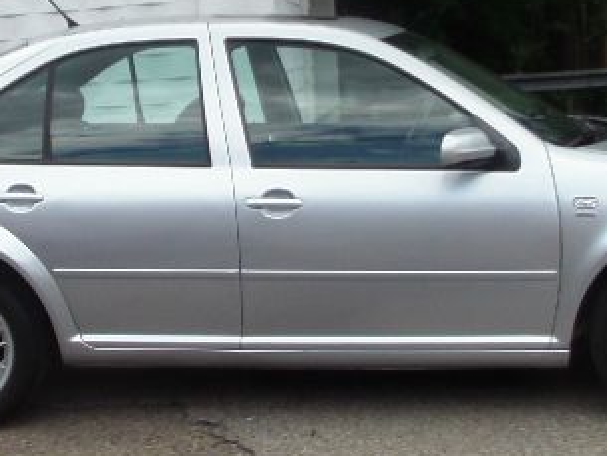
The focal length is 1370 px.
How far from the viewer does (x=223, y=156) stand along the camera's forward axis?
5.18 metres

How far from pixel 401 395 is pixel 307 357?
59cm

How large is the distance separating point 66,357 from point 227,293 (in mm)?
706

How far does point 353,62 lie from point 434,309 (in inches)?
39.4

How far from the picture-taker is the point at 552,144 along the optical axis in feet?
16.9

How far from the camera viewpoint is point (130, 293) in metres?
5.23

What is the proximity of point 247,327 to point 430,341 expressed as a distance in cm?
69

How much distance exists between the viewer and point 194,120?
5.24m

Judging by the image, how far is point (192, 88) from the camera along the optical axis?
5.29 m

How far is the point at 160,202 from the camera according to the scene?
5153 millimetres

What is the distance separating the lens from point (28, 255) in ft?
17.1

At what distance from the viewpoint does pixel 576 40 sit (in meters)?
21.0

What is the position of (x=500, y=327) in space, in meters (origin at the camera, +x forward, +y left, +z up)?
(5.12, -0.74, -0.37)

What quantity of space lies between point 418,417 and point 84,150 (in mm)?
1657

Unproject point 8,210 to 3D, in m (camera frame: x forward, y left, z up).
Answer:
(5.21, 1.12, 0.07)

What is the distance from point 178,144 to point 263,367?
0.93 m

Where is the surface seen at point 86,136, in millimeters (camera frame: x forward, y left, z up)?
(5318, 840, 354)

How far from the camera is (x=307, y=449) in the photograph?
5.04m
